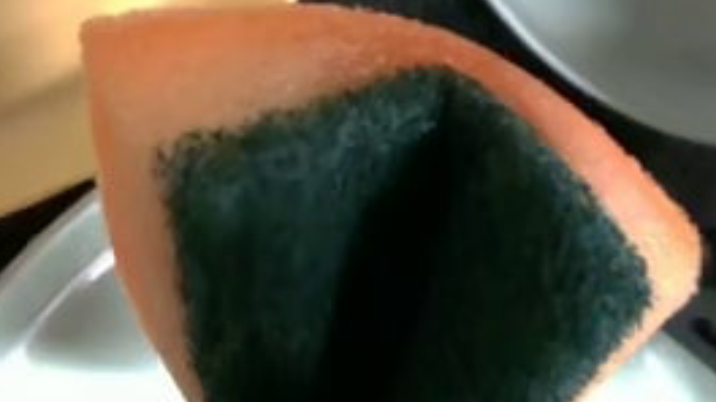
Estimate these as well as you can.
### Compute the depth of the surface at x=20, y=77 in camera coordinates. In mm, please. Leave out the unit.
144

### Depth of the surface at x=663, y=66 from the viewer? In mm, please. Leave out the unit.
190

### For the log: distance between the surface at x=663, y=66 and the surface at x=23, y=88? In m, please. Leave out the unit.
0.131

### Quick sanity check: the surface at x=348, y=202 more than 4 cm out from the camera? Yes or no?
yes

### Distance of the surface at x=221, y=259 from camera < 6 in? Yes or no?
yes

